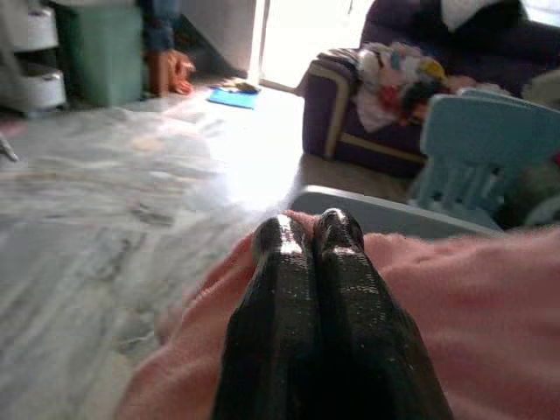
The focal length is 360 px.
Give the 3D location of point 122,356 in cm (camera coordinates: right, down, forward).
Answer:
(-41.4, 38.2, 90.9)

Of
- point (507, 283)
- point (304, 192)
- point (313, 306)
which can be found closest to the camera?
point (313, 306)

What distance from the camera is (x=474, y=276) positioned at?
0.11 meters

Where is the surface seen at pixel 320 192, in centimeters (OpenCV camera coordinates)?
(4.9, -2.0, 48.3)

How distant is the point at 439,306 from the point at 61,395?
1.02 m

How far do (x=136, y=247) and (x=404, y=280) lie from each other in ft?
4.09

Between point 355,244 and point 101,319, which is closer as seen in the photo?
point 355,244

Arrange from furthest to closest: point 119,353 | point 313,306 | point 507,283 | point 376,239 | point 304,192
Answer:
point 119,353, point 304,192, point 376,239, point 507,283, point 313,306

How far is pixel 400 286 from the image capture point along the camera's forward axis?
10.3cm

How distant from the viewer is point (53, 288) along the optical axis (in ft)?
3.38

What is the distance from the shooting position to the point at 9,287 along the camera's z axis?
1.01 meters

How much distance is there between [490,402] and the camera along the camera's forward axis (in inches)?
3.16

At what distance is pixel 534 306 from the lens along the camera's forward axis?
3.90 inches

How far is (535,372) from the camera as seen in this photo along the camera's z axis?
0.09 meters

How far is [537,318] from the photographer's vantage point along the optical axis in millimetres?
96

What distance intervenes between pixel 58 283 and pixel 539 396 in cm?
122.3

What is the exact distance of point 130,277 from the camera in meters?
1.11

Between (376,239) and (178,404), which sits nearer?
(178,404)

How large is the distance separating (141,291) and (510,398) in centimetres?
112.0

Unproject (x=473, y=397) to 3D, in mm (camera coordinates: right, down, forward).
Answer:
(43, 43, 81)

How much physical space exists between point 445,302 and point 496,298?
0.01m
